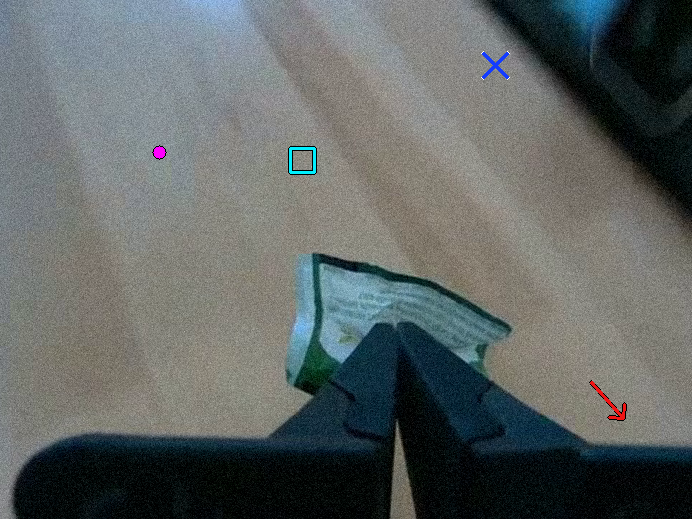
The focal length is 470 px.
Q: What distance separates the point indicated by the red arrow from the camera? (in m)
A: About 0.130 m from the camera.
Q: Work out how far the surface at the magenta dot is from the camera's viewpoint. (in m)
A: About 0.170 m.
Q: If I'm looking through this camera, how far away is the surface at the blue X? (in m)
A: 0.181 m from the camera.
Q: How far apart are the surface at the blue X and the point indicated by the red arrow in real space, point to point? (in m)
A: approx 0.131 m
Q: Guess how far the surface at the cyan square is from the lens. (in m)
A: It's 0.167 m away.
